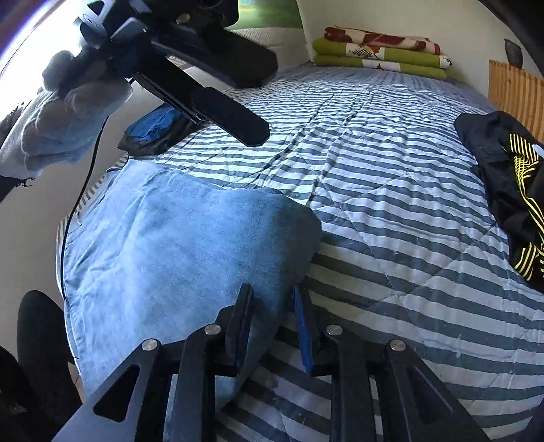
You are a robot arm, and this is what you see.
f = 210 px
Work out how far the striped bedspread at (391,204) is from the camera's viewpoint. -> 17.2 centimeters
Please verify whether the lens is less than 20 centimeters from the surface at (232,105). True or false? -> true
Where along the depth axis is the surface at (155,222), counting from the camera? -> 19.8 centimeters
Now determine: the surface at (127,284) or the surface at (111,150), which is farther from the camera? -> the surface at (111,150)
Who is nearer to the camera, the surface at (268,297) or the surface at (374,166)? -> the surface at (268,297)
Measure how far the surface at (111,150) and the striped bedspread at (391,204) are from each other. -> 81.1 centimeters
